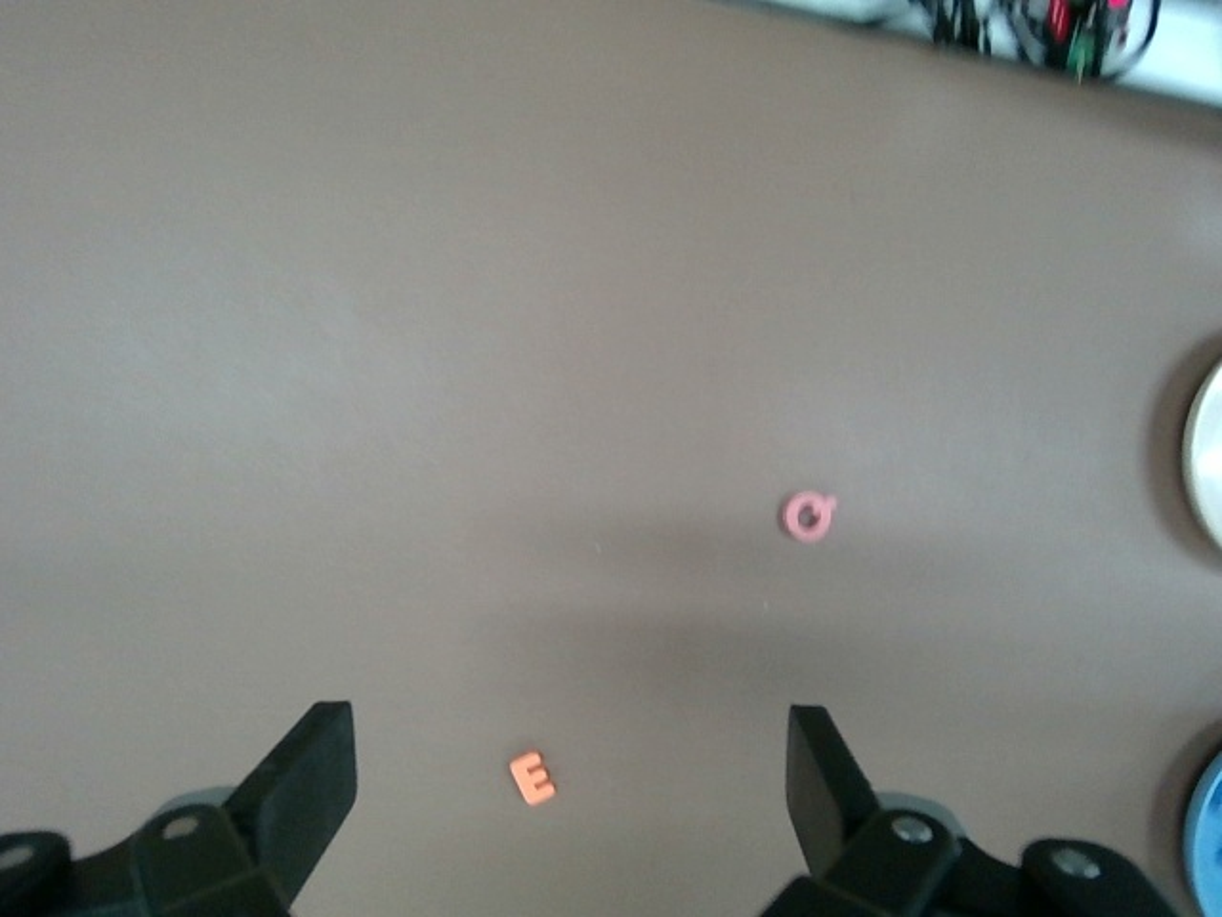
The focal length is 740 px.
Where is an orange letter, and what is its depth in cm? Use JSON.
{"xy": [527, 768], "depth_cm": 49.7}
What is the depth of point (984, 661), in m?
0.550
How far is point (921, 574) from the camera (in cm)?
54.2
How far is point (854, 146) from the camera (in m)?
0.531
